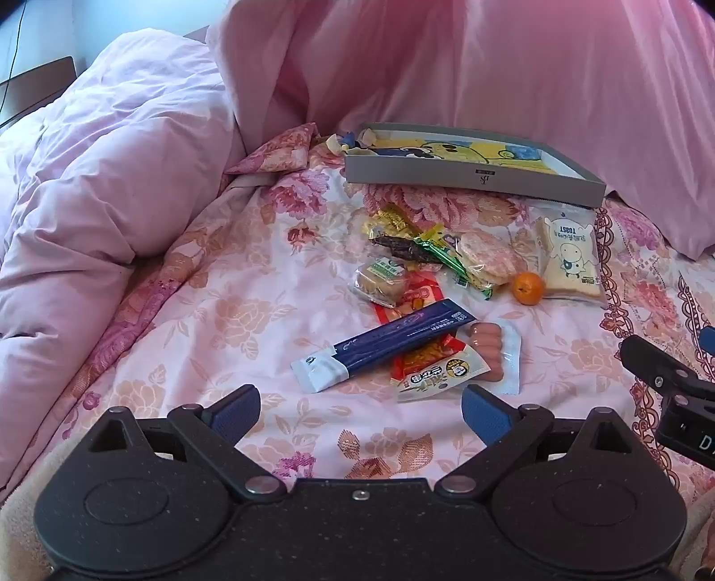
the long blue packet at <384, 344> camera range: 280 millimeters.
depth reading for the toast bag at <570, 259>: 337 millimeters.
Distance (the shallow grey box at <474, 177>, the long blue packet at <384, 344>): 226 millimeters.
estimated 3D distance, the toast bag at <570, 259> to the spot at pixel <99, 232>: 526 millimeters.
the shallow grey box at <474, 177> distance from lens: 352 millimeters.
how much farther the small cake at <380, 282> is than the sausage pack at <489, 351>: 48 millimeters.
